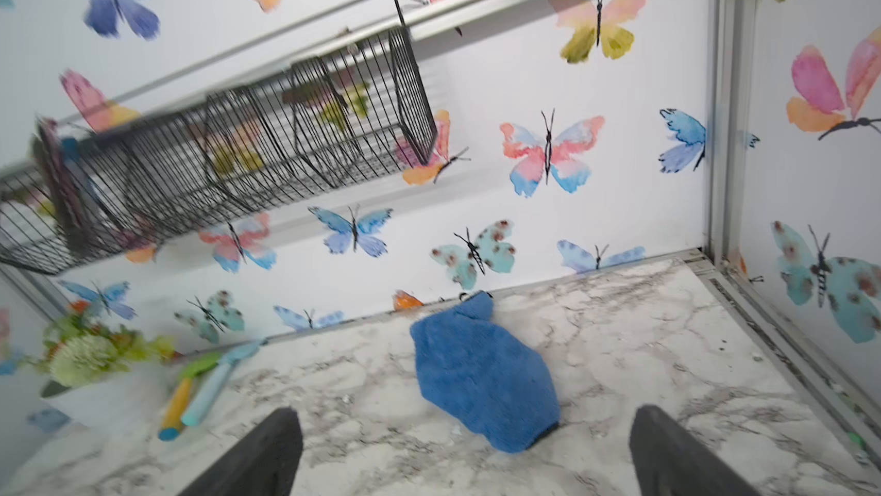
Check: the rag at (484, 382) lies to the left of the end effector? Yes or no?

No.

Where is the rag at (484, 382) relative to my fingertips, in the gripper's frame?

3.1 cm to the right, 24.8 cm down and 23.1 cm forward.

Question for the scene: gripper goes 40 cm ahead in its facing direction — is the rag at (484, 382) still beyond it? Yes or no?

No.

